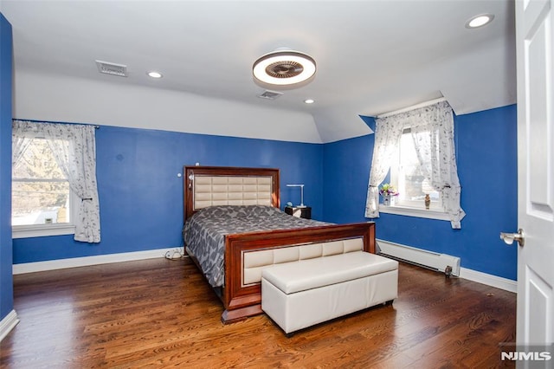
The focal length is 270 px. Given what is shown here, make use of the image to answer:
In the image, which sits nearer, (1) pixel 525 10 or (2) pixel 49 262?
(1) pixel 525 10

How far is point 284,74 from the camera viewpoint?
2.56 m

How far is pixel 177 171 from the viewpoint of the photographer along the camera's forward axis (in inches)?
178

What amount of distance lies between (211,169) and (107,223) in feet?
5.80

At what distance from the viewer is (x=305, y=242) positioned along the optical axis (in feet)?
9.07

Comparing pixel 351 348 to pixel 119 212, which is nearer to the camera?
pixel 351 348

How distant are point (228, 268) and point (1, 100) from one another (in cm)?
226

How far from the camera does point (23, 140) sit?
3602 mm

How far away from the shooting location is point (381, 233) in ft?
15.2

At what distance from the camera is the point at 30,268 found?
3631 millimetres

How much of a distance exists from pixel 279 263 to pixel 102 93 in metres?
3.24

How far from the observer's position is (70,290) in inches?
120

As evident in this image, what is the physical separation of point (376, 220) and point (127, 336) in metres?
3.93

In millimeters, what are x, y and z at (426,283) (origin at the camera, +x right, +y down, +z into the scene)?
(1810, 1202, 3268)

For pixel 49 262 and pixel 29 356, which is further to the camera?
pixel 49 262

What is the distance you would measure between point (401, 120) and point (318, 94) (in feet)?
4.58

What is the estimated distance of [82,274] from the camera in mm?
3572

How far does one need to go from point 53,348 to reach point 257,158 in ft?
12.8

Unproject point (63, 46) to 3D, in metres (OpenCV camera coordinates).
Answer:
(-2.01, -1.30, 2.53)

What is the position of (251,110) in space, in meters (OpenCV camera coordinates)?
(-0.43, -1.25, 4.56)

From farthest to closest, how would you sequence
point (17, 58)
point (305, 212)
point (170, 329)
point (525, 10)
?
point (305, 212), point (17, 58), point (170, 329), point (525, 10)

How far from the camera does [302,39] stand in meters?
2.39

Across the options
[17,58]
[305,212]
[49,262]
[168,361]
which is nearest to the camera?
[168,361]
